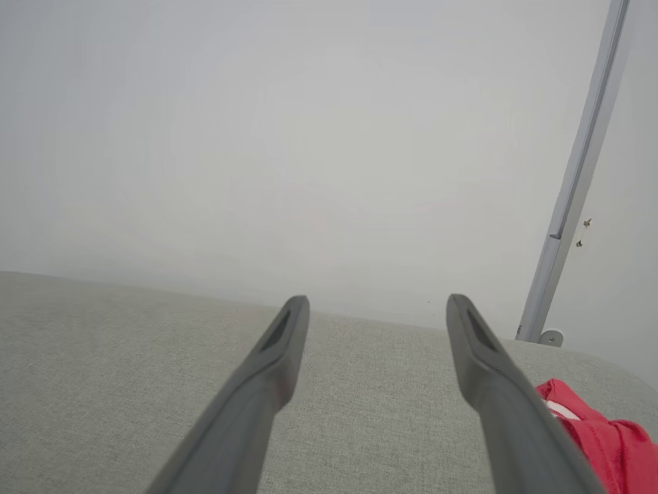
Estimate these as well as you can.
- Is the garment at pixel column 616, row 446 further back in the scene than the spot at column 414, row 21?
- No.
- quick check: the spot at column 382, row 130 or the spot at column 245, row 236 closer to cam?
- The spot at column 382, row 130.
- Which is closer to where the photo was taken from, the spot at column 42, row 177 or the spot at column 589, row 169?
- The spot at column 589, row 169.
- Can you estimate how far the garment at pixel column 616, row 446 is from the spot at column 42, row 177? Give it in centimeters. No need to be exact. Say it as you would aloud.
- Ninety-one centimetres.
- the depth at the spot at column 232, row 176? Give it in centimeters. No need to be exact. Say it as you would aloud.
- Fifty-nine centimetres.
